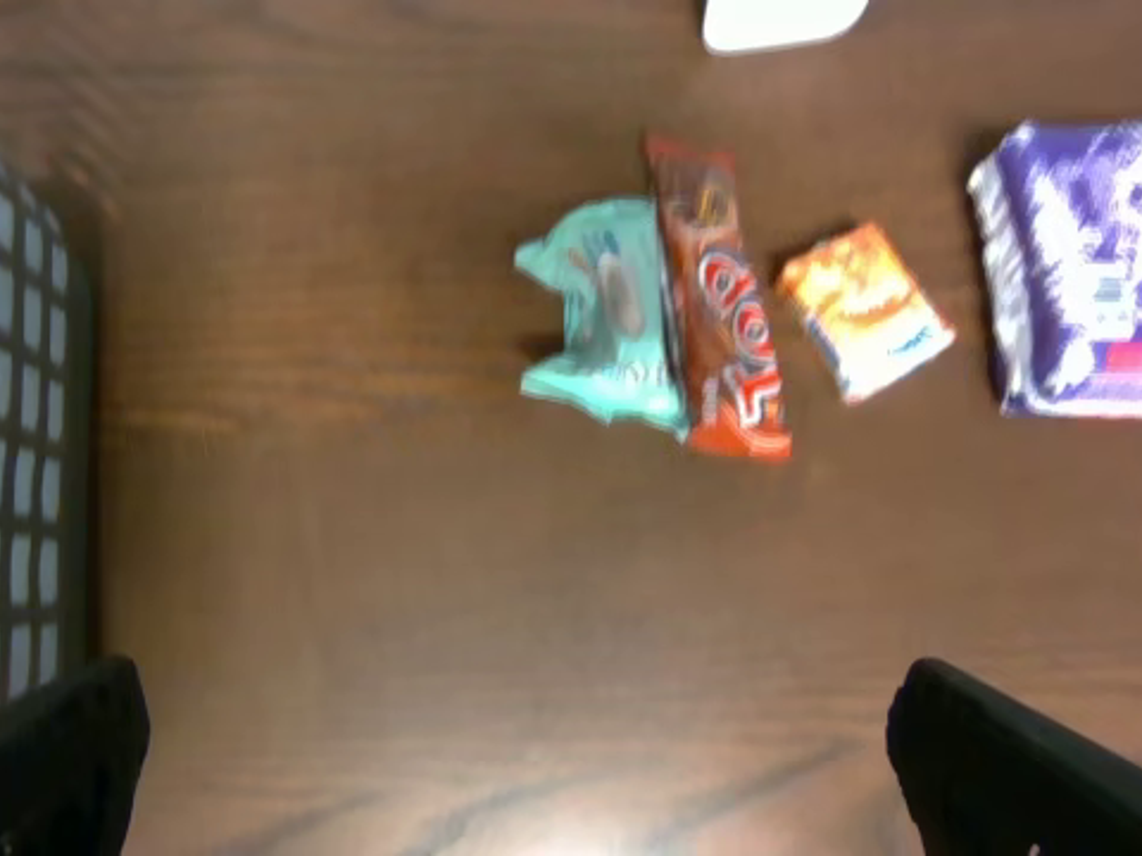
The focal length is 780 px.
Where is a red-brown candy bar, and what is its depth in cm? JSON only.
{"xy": [726, 353], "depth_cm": 35.6}
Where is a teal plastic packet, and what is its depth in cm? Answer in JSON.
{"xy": [598, 260], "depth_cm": 36.5}
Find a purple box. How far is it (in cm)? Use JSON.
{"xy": [1121, 205], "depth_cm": 33.7}
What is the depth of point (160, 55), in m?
0.45
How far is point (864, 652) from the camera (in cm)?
36.0
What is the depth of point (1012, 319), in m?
0.36
